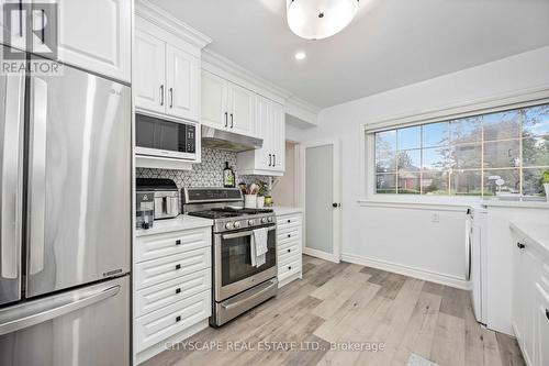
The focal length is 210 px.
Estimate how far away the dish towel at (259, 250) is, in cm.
213.3
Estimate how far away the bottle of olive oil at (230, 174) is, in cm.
277.9
